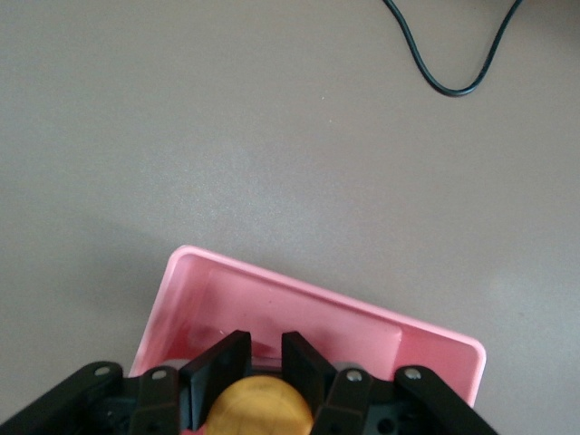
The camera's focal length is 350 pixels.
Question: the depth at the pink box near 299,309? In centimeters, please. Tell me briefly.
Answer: 21.6 cm, roughly.

